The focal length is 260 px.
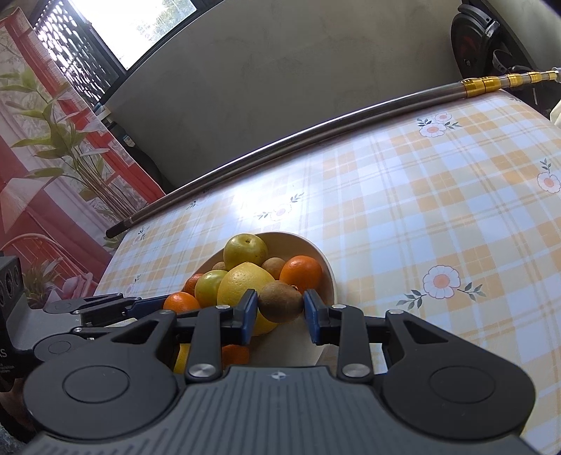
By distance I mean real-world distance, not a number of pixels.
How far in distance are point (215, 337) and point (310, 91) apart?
1412 mm

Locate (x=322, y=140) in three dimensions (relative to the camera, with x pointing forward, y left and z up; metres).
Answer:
(0.414, -0.073, 0.151)

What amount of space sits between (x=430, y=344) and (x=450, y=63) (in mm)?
1539

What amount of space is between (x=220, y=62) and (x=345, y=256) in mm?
1354

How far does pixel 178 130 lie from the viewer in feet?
4.869

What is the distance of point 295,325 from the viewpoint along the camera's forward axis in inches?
8.38

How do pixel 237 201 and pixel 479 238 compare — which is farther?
pixel 237 201

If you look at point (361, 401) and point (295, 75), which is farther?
point (295, 75)

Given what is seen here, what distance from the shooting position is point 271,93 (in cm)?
127.5

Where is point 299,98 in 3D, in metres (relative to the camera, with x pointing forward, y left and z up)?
(1.275, -0.114, 0.713)

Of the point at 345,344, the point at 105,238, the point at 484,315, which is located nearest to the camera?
the point at 345,344

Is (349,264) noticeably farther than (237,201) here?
No

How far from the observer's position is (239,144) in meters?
1.532

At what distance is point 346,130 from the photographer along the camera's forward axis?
390 millimetres

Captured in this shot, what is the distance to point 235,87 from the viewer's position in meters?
1.265

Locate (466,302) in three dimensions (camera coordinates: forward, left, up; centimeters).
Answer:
(15.0, -13.7, -5.2)

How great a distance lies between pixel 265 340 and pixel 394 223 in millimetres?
161

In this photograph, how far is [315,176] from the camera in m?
0.353

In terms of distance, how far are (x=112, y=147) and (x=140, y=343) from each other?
112.4 centimetres

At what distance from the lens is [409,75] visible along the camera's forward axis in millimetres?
1064

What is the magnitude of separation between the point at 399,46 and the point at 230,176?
1.171 m

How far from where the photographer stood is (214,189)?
0.505 m

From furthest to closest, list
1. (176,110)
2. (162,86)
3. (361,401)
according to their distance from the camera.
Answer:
(176,110) → (162,86) → (361,401)
